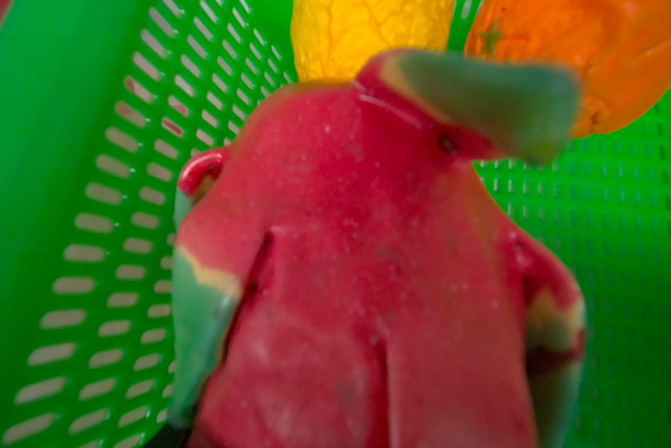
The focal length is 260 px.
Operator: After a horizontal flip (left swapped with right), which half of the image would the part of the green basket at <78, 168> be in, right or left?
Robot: right
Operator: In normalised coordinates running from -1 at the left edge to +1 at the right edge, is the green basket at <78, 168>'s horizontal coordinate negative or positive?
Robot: negative
